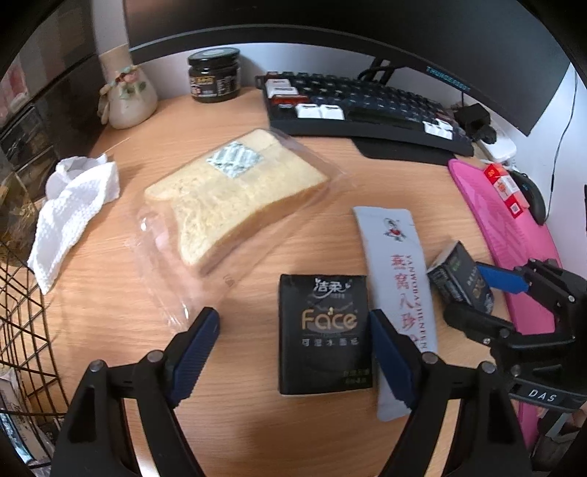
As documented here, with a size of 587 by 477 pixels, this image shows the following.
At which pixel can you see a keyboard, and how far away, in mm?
(367,106), 201 mm

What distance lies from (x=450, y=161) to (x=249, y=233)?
0.260 metres

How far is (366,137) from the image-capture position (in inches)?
8.30

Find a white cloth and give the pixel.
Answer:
[70, 213]

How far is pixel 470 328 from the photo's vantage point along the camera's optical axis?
0.103 metres

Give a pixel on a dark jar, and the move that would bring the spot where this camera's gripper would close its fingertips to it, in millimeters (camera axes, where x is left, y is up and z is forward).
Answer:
(215,75), offset (86, 234, 60)

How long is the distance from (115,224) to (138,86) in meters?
0.174

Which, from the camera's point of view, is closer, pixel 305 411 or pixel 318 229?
pixel 305 411

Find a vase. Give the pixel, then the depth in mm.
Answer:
(127, 95), 159 mm

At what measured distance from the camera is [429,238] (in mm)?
162

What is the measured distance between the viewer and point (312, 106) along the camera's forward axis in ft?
0.616

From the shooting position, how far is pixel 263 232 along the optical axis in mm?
148

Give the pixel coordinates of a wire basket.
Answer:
[26,323]

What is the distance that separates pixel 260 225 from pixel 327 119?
0.428 ft

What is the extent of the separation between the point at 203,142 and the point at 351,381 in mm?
220

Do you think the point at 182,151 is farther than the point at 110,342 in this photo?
Yes

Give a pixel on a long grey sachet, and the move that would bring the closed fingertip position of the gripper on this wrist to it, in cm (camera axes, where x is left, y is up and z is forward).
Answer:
(398, 294), offset (-6.9, 0.7, -0.1)

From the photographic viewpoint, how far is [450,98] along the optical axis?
10.85 inches

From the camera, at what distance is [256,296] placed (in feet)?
0.420

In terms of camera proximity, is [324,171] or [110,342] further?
[324,171]

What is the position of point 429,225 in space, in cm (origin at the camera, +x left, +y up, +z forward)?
(-12.1, 2.2, 16.9)

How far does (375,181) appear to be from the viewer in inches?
7.22

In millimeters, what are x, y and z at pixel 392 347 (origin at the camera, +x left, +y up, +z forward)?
(-42, -41, 81)
